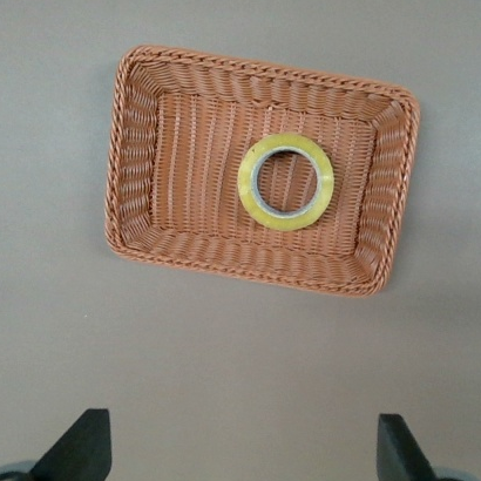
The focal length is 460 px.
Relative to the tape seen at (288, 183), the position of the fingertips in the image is lower.
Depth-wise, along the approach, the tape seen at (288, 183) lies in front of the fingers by 43 centimeters.
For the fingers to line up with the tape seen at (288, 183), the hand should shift 3 centimeters right.
